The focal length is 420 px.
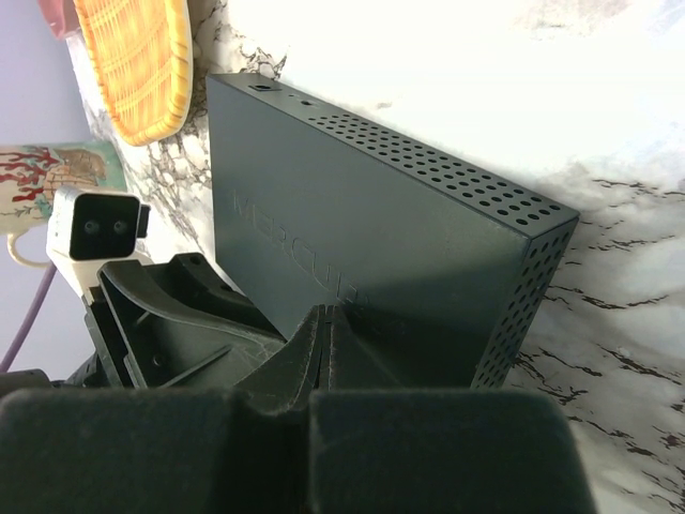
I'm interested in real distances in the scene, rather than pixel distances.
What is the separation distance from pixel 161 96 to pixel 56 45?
1.382ft

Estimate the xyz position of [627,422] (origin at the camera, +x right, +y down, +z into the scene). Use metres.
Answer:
(0.072, 0.042, 0.106)

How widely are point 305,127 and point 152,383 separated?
153 millimetres

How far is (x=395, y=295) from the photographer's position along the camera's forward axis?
0.124m

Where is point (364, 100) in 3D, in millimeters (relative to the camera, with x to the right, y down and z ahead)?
(7, -56, 147)

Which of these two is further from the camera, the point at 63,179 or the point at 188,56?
the point at 63,179

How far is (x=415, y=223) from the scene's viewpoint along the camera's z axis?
0.360 feet

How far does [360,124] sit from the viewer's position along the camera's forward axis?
0.139m

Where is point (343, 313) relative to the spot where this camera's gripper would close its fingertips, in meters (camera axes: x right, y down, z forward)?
(0.005, -0.002, -0.015)

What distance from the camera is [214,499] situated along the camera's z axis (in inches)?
1.34

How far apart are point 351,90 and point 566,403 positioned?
0.123m

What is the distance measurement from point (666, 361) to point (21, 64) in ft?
2.297

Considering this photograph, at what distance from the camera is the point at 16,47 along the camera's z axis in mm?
518

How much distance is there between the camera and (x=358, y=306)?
0.140m

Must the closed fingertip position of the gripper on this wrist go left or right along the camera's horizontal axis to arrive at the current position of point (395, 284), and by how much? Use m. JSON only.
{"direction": "right", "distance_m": 0.021}

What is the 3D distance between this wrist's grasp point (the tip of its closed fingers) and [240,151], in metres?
0.079

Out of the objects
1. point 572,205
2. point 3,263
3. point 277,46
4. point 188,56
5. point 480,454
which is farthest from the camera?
point 3,263

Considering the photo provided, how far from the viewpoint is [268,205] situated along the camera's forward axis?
0.555 ft

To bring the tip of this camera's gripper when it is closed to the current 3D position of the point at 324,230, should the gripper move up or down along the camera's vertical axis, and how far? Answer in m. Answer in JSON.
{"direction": "up", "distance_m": 0.029}

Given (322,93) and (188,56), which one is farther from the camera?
(188,56)

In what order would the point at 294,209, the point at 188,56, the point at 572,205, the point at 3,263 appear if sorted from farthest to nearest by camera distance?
the point at 3,263
the point at 188,56
the point at 294,209
the point at 572,205

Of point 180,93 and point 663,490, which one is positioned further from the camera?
point 180,93

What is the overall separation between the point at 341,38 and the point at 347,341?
0.349ft

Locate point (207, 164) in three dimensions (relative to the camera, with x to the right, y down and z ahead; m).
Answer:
(-0.091, -0.062, 0.274)

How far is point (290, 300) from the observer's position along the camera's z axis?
177mm

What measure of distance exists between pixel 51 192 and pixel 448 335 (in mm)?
473

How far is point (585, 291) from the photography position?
105mm
